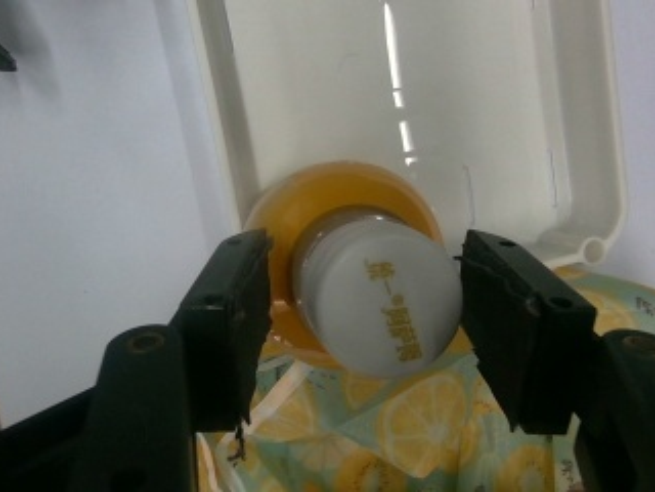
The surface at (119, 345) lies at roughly 0.066 m from the camera.
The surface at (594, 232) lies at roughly 0.248 m from the camera.
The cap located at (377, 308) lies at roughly 0.088 m from the camera.
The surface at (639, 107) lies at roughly 0.276 m from the camera.
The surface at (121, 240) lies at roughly 0.233 m from the camera.
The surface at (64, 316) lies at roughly 0.232 m from the camera.
